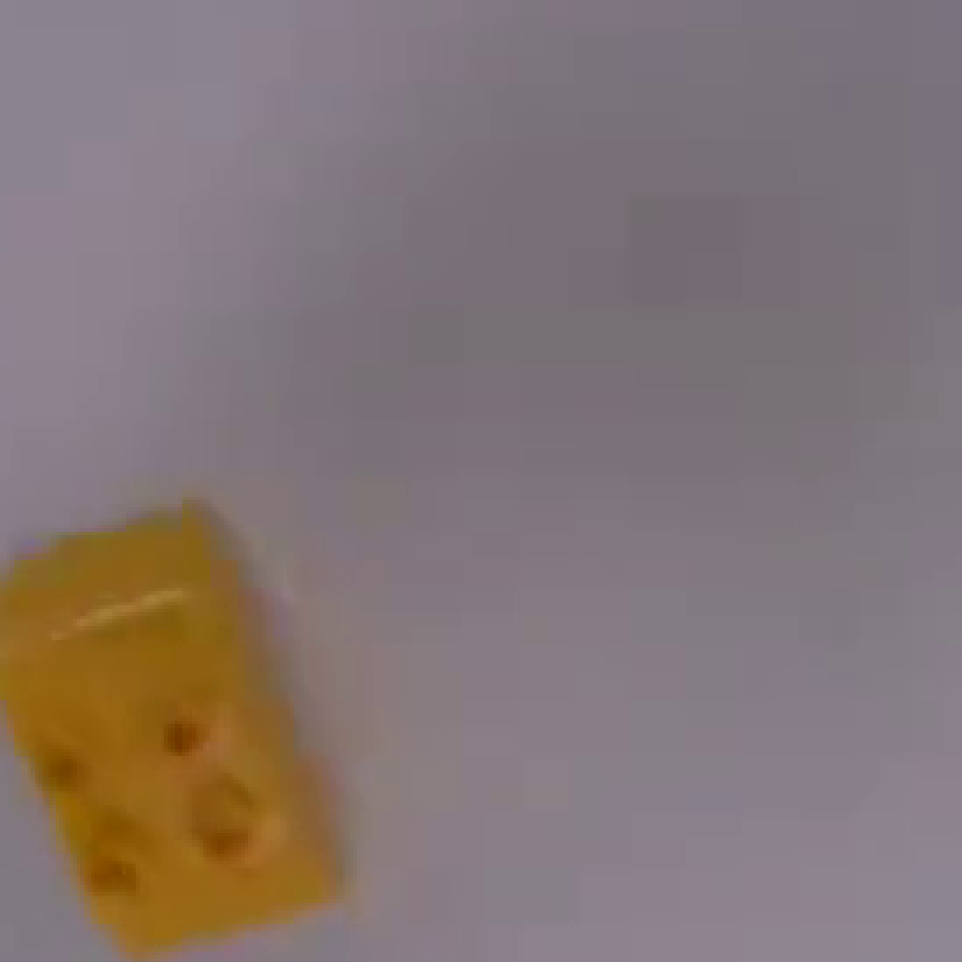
<question>How far back from the lens is the gripped yellow block @ (138, 697)? Give it in cm. Number only.</question>
<answer>17.2</answer>
<question>Give an estimate of the overall length of the gripped yellow block @ (138, 697). Give it in cm. Number only.</question>
<answer>5.6</answer>
<question>the gripped yellow block @ (138, 697), width
Give it in cm. Number only.</question>
<answer>3.2</answer>
